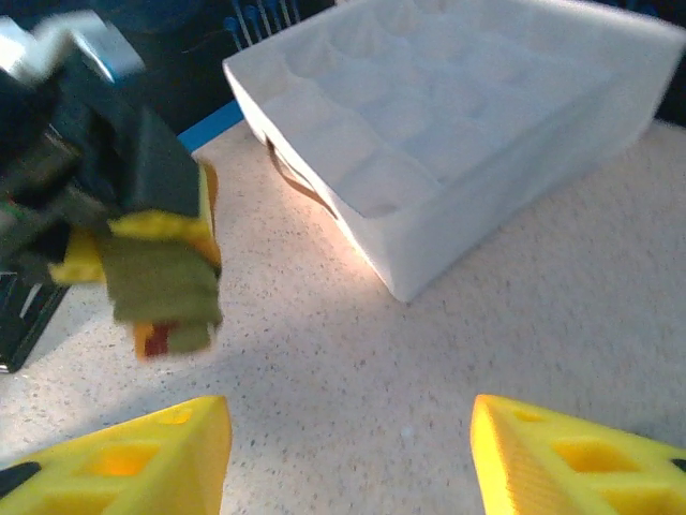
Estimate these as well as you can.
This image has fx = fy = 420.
**Answer this for the image: the spot at (531,217) closer to the camera than the spot at (74,24)?**
no

**Camera-to-spot at (645,245) range (centimetres)? No need to be exact. Just the number.**
36

**What distance is the spot at (649,471) from the camera at (centimetres)? No need to be exact. Just the number.**
6

**Depth reading at the spot at (353,250) (centimetres)? No need to be exact. Just the number.**
42

**How far back from the lens is the spot at (593,207) (centimetres)? No need to be exact. Just the number.**
39

**What depth does the camera see the spot at (16,340) at (centimetres)? No need to be exact. Just the number.**
41

**Estimate the distance that separates the spot at (353,250) and the spot at (593,207). In centimetres, please. No need to be exact. Just the number.**
23

